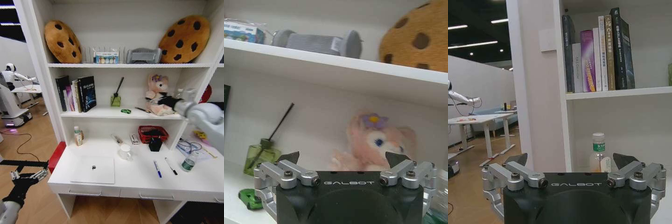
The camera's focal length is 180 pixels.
Prompt: Straight-line distance, the point at <484, 88> to the bottle seen at <598, 153>?
Response: 5656 mm

Prompt: What's the distance from my viewpoint to the bottle seen at <598, 153>?
Response: 607 mm

Prompt: Checking: how far is the point at <657, 73> from my camera right now?
Response: 745 mm

